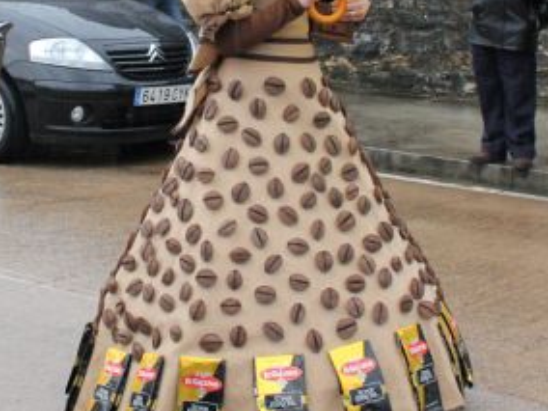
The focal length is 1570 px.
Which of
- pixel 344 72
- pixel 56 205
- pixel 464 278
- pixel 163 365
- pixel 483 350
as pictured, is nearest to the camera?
pixel 163 365

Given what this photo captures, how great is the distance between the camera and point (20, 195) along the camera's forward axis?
29.9ft

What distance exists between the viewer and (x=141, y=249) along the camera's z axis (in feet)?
16.2

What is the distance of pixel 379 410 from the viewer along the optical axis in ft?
15.6

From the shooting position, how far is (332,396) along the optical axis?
4726 mm

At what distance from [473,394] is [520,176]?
186 inches

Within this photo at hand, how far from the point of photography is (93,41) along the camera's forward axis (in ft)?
33.7

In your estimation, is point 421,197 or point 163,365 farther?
point 421,197

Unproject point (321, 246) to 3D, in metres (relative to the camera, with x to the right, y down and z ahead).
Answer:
(0.14, 0.12, 4.79)

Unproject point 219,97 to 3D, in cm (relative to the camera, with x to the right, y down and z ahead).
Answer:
(-17, -34, 489)

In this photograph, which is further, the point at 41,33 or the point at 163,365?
the point at 41,33

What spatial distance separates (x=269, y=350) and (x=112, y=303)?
57cm

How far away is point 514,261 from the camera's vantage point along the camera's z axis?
7873 millimetres

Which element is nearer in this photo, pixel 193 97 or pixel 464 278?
pixel 193 97

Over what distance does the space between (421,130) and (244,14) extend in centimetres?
734

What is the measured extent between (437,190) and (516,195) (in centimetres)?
49

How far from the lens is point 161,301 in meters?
4.79

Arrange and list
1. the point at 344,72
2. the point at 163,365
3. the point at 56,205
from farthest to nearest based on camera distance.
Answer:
the point at 344,72, the point at 56,205, the point at 163,365

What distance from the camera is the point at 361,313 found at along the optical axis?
4793 mm

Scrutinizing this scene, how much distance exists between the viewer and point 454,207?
30.9ft

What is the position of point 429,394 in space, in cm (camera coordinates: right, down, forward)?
(48, 58, 496)

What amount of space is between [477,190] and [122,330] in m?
5.56

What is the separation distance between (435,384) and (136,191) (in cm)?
463
